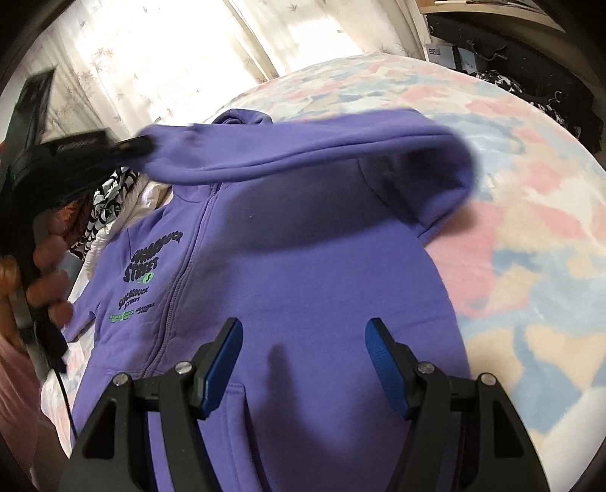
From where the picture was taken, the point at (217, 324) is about eighteen centimetres away.
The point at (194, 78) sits eighty-nine centimetres from the camera.
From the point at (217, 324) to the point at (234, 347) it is ten centimetres.
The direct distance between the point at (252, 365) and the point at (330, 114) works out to forty-three centimetres.
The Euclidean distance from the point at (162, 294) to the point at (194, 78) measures one hundred thirty-two centimetres.
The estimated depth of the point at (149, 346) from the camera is twenty centimetres.
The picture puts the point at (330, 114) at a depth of thirty-eight centimetres.
